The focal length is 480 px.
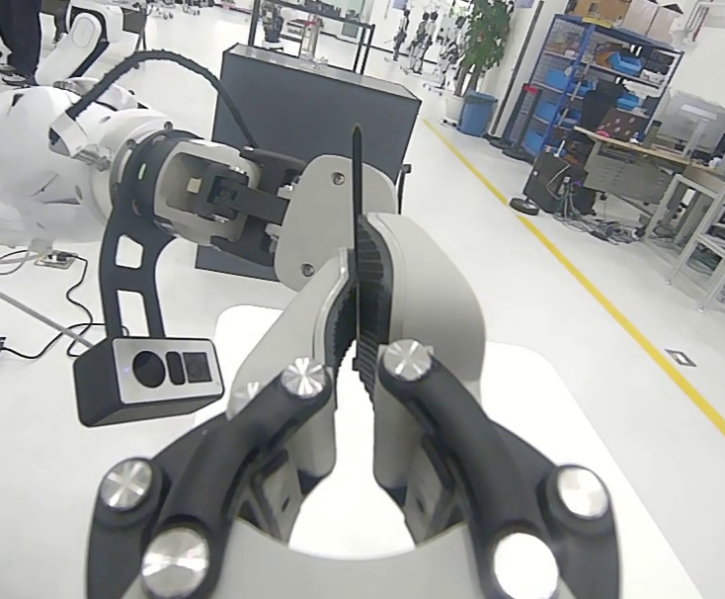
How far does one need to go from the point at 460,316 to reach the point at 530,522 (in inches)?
2.02

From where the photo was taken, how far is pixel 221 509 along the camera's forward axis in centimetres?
6.8

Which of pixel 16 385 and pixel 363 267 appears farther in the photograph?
pixel 16 385

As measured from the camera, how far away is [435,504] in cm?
8.5

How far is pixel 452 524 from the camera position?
78 millimetres

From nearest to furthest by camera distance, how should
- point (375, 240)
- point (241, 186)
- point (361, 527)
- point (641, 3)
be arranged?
point (375, 240), point (241, 186), point (361, 527), point (641, 3)

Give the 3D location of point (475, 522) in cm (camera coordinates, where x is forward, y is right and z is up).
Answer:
(6.9, 1.6, -3.1)

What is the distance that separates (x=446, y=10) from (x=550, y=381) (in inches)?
247.24

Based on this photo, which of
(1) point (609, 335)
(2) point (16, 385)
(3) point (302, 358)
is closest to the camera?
(3) point (302, 358)

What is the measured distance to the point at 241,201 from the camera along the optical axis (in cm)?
19.7

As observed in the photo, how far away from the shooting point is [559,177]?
12.826 feet

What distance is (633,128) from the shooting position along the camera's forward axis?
12.510ft

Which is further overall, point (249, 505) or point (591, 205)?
point (591, 205)

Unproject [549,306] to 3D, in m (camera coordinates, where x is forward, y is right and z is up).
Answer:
(2.648, 1.057, -0.032)

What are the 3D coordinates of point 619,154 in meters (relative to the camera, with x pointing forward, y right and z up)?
(3.819, 2.155, 1.191)

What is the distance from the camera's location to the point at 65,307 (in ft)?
5.315

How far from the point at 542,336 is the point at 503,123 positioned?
346.6 cm

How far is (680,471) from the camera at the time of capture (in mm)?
1798

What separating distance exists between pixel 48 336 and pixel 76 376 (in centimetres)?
152.3

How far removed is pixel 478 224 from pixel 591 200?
124.3 cm

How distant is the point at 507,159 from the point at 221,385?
534.4cm

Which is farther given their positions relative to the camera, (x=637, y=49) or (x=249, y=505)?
(x=637, y=49)

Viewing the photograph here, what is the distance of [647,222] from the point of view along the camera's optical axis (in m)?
3.943
